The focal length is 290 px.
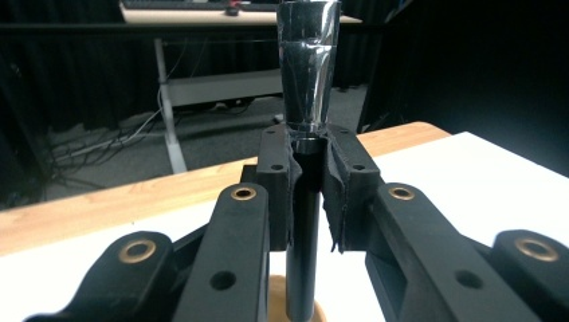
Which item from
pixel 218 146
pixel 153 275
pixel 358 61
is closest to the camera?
pixel 153 275

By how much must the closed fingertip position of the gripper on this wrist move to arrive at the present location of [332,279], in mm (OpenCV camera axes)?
(35, 109, 160)

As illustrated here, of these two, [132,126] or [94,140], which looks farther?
[132,126]

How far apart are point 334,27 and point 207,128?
1.938 m

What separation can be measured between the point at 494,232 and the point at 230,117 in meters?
1.911

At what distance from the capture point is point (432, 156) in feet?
1.578

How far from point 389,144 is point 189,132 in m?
1.566

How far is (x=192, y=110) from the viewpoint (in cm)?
211.9

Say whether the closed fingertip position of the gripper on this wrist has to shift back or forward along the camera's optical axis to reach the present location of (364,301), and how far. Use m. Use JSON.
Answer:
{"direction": "forward", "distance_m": 0.144}

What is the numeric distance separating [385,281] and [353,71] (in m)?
2.731

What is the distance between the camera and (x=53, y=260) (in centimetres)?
26.8

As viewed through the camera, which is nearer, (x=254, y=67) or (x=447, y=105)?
(x=447, y=105)

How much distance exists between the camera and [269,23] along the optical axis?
1114mm

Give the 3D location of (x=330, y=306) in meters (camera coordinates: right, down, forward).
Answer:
(0.040, 0.125, 0.249)

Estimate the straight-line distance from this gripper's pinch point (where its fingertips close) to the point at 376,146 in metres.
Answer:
0.441

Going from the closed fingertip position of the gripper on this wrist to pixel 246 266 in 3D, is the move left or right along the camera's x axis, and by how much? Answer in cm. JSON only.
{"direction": "left", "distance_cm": 1.7}

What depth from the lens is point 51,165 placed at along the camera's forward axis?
53.34 inches

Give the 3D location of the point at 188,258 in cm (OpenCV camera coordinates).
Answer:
(-2.3, 2.3, 6.8)

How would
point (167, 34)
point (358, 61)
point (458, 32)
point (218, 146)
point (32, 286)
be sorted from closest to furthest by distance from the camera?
point (32, 286), point (167, 34), point (458, 32), point (218, 146), point (358, 61)

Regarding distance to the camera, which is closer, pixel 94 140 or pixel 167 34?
pixel 167 34

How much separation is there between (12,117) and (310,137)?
1.393 meters

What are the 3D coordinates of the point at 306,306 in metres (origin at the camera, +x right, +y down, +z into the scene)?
(0.010, 0.064, 0.128)

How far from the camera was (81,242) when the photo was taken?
0.289 m

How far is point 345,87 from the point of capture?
8.852 ft

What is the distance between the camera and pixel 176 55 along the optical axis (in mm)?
1790

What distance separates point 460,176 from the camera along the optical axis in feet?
1.439

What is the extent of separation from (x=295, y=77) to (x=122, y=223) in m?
0.329
